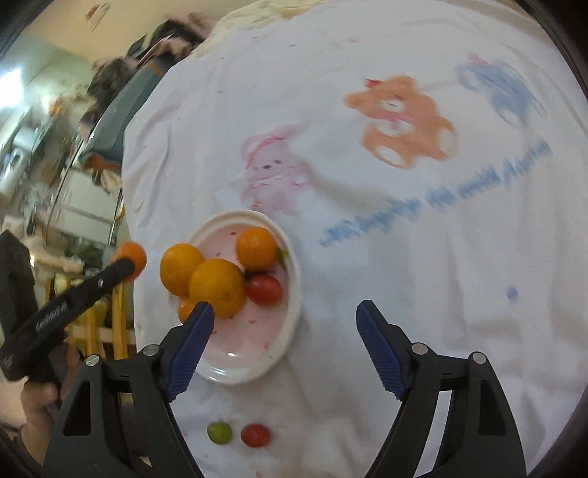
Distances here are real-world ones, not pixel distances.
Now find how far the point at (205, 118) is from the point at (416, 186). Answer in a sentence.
The vector from the point at (416, 186) to the point at (205, 118) has a length of 38.8 centimeters.
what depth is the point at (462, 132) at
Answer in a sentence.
From the viewpoint of this photo, the point at (462, 132) is 15.1 centimeters away.
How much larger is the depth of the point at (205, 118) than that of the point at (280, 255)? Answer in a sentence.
How much farther the point at (205, 118) is than the point at (280, 255) from the camera: 14.9 centimeters.
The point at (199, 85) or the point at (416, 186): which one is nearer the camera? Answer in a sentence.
Out of the point at (199, 85) and the point at (416, 186), closest to the camera is the point at (416, 186).
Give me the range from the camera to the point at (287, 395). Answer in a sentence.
From where the picture was taken, the point at (287, 395) is about 18.8 centimeters away.
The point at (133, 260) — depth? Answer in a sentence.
The point at (133, 260) is at a depth of 18.0 centimeters.
